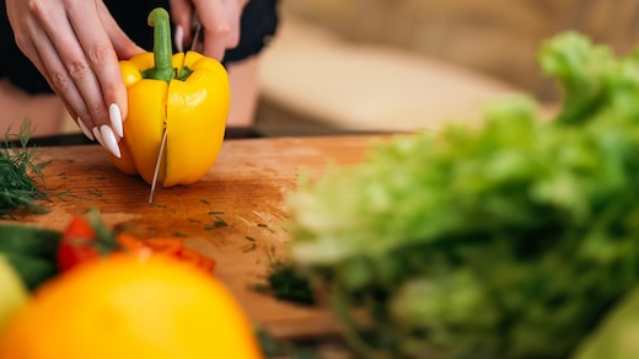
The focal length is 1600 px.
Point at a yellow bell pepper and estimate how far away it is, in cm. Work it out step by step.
Position in the image: (172, 111)
Opposite edges: (165, 10), (171, 185)
Span in the image = √((171 − 165)² + (185 − 10)²) = 175 px
True span ≈ 12.3 cm
Distance from the camera = focal length × true span / span in the image = 1600 × 12.3 / 175 = 112.5 cm
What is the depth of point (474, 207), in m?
0.832
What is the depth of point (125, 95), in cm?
110.7
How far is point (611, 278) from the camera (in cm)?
82.5
